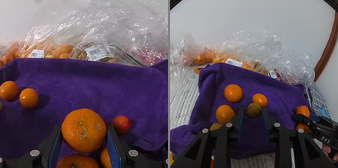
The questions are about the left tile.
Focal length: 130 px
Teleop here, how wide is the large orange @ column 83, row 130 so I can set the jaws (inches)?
I'd estimate 1.6 inches.

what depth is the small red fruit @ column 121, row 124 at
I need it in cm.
I'd estimate 14.2 centimeters.

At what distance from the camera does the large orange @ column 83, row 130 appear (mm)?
The depth is 100 millimeters.

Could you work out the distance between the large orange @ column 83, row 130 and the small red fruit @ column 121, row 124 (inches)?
Close to 2.4 inches.

